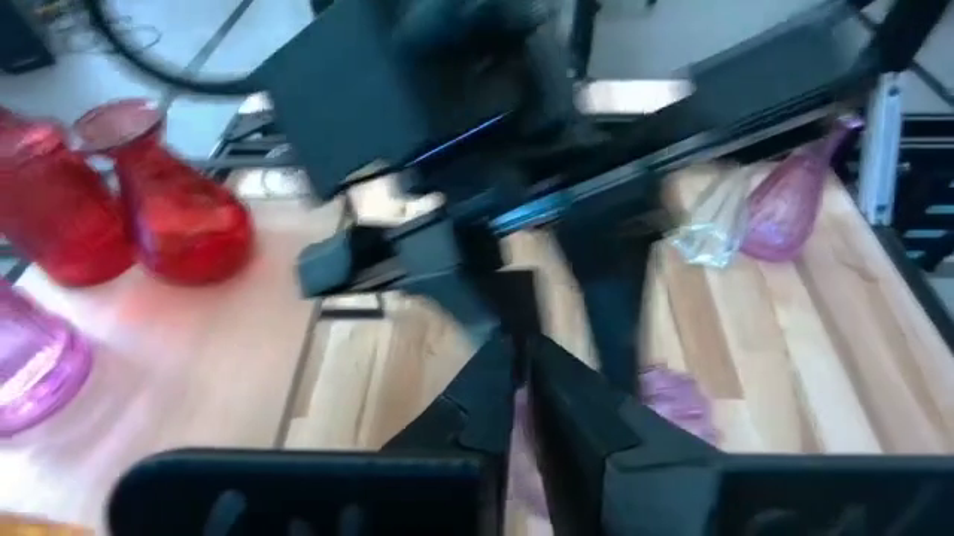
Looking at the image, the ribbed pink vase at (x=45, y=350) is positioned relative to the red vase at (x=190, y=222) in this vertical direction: down.
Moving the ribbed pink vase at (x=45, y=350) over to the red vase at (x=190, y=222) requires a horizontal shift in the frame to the right.
